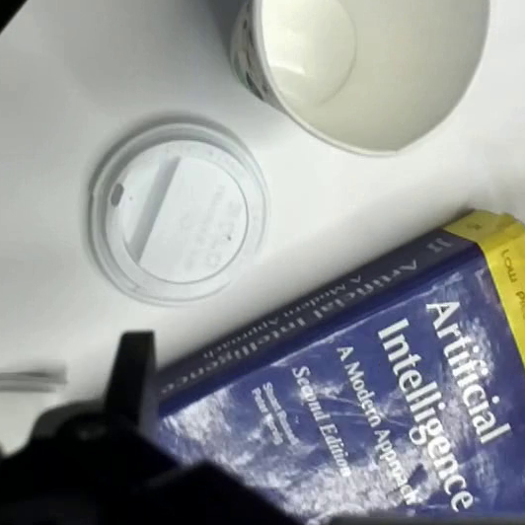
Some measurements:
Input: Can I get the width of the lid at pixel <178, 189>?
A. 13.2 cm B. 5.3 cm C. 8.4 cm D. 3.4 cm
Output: C. 8.4 cm
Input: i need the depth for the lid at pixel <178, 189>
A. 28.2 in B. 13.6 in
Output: B. 13.6 in
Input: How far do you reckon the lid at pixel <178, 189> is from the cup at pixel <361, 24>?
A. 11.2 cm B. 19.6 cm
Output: A. 11.2 cm
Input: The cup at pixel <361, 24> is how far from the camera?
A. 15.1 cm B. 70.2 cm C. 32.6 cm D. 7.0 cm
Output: C. 32.6 cm
